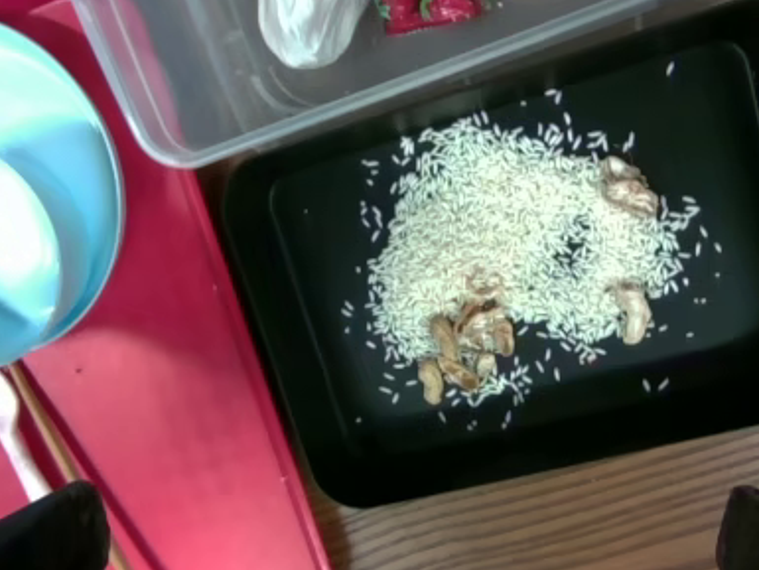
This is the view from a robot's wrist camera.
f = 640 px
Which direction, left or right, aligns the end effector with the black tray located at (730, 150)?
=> right
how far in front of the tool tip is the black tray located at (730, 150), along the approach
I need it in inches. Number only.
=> 9.3
